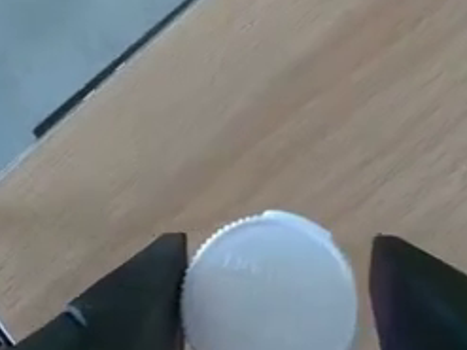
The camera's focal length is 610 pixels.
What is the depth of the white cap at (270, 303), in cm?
8.8
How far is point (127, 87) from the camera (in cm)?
16.5
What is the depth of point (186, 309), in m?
0.09
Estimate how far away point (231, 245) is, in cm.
8.9
